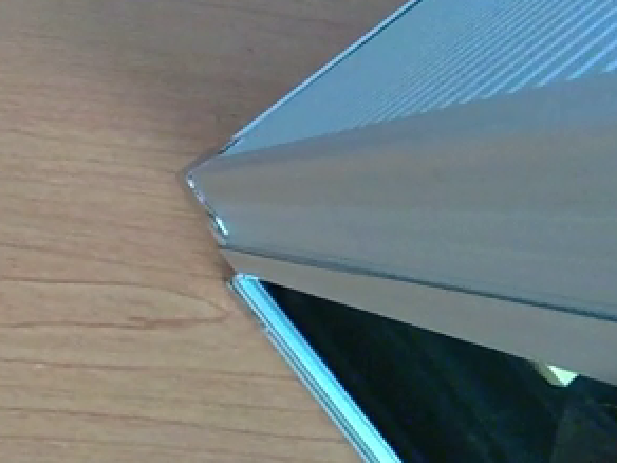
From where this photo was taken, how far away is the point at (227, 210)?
21.1 centimeters.
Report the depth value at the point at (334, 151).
12.7 centimeters.
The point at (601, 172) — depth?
7.4 centimeters.
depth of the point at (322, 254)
16.3 centimeters.
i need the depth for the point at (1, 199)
25.2 centimeters.
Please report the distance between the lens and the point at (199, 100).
27.1 centimeters.
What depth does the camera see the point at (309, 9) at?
28.5 centimeters.
